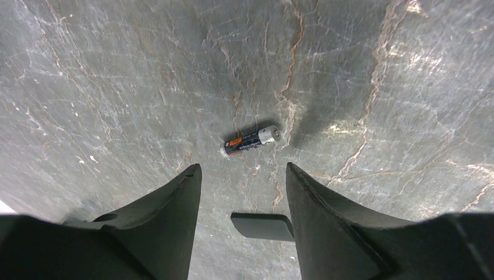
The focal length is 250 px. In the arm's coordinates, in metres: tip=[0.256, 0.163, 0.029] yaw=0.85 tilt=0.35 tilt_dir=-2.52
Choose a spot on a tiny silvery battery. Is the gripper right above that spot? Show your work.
Tiny silvery battery: pixel (268, 135)
Going straight down, the gripper lands at: (251, 150)
Error right in the picture ≈ 0.010 m
Error up in the picture ≈ 0.016 m
Picture right, in the arm's axes = (cos(yaw), sin(yaw)) = (cos(0.85), sin(0.85)) = (0.660, 0.751)
Picture up, in the arm's axes = (-sin(yaw), cos(yaw)) = (-0.751, 0.660)
Move = error right × picture right + error up × picture up = 0.010 × (0.660, 0.751) + 0.016 × (-0.751, 0.660) = (-0.005, 0.018) m
Target = tip + move = (0.256, 0.163) + (-0.005, 0.018) = (0.251, 0.181) m
Distance to move = √((-0.005)² + 0.018²) = 0.019 m
Lined up (within 0.02 m)? 0.019 < 0.02, so yes
